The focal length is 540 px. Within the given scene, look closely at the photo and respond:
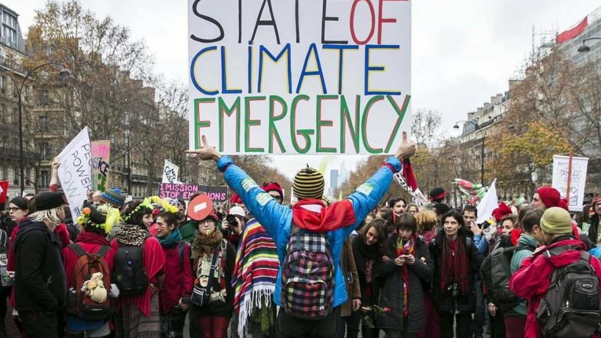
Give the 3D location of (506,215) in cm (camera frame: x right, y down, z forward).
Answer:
(251, 56, 659)

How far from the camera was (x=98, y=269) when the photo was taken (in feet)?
16.2

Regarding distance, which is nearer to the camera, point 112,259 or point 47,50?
point 112,259

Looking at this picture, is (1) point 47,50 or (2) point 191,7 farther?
(1) point 47,50

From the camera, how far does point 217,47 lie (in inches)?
178

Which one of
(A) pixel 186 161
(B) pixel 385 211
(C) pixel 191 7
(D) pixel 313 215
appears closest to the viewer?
(D) pixel 313 215

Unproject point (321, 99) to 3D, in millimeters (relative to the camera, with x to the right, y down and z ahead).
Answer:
(177, -588, 4581)

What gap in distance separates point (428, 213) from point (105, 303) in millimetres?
3970

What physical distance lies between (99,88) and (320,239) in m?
28.8

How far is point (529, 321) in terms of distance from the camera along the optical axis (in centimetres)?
410

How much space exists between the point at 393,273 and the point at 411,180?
218 cm

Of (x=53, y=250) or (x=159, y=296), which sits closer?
(x=53, y=250)

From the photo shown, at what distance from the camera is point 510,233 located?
5956 mm

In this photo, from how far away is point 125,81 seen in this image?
100ft

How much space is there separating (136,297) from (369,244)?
244 centimetres

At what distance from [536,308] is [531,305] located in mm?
67

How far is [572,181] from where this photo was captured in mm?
10065

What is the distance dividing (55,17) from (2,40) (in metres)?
27.4

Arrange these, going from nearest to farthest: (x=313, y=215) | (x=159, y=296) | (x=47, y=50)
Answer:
(x=313, y=215), (x=159, y=296), (x=47, y=50)

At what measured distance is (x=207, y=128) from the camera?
4.48 m

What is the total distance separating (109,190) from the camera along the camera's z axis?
6.44 metres

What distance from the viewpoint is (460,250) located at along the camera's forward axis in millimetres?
6135

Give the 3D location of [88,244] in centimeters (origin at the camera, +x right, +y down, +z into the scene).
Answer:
(-200, 72, 507)
